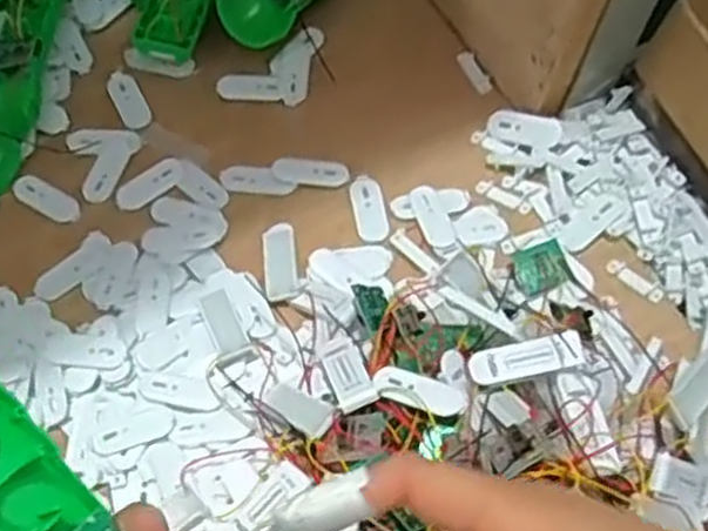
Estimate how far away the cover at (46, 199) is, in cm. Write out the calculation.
Endpoints: (15, 181), (79, 218)
Physical span: about 4.9 cm
Span in the image = sqrt((79 - 15)^2 + (218 - 181)^2) = 74 px
Focal length: about 910 px
Depth = focal length * physical span / span in the image = 910 * 4.9 / 74 = 60.3 cm
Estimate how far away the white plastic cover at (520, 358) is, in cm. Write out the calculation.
Endpoints: (469, 373), (583, 346)
Physical span: about 6.3 cm
Span in the image = sqrt((583 - 469)^2 + (373 - 346)^2) = 117 px
Depth = focal length * physical span / span in the image = 910 * 6.3 / 117 = 49.0 cm
